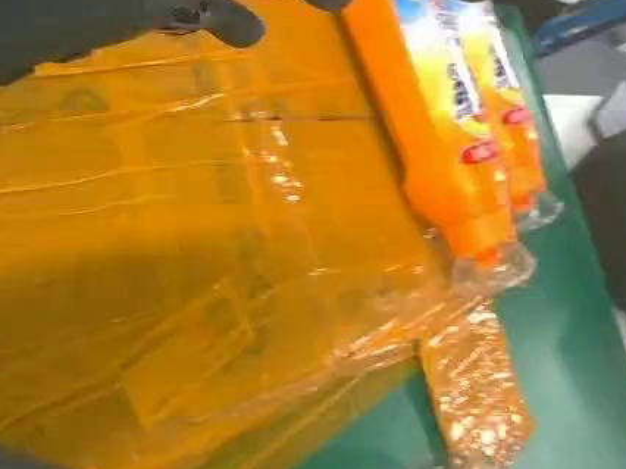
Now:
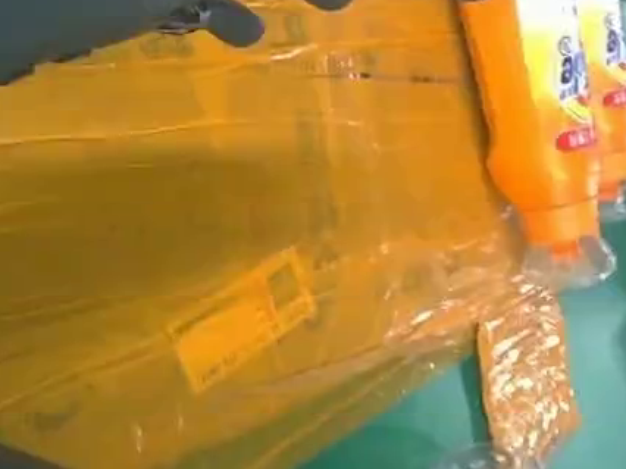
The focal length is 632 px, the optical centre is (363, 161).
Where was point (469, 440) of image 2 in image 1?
[426, 452]
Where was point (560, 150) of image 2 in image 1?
[465, 164]
